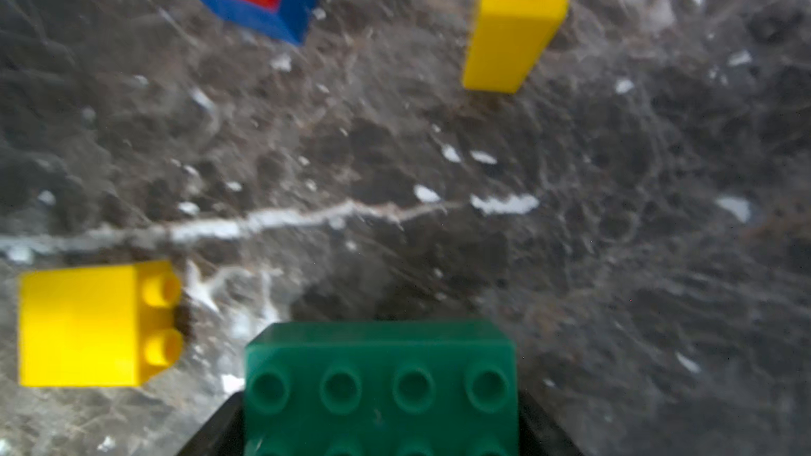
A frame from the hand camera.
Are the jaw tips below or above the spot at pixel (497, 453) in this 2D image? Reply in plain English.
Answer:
The jaw tips appear above the spot at pixel (497, 453) in the 2D image.
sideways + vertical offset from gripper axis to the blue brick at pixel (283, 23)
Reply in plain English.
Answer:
Slide 1.1 in left and 3.4 in up.
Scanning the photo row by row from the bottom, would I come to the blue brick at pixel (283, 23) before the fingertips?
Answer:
No.
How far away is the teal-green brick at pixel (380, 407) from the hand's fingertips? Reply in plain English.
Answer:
It measures 0.8 in.
